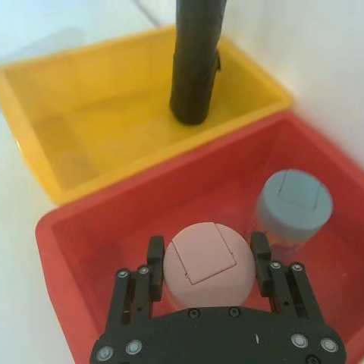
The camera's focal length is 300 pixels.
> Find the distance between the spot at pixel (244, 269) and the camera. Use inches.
approximately 6.2 in
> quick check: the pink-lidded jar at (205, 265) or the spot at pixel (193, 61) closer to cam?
the pink-lidded jar at (205, 265)
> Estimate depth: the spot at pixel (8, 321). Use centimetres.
approximately 22.7 cm
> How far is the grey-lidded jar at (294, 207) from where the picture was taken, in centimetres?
approximately 19.7 cm
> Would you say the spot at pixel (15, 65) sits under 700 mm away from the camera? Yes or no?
yes
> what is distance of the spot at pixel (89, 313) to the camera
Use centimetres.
approximately 17.0 cm
